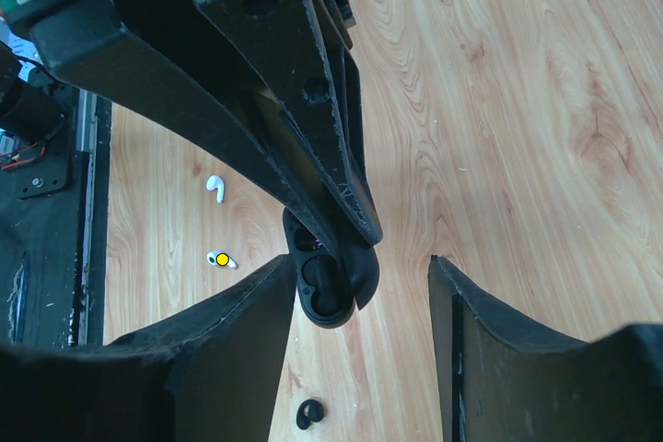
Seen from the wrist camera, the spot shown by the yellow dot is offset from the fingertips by 15.5 cm left.
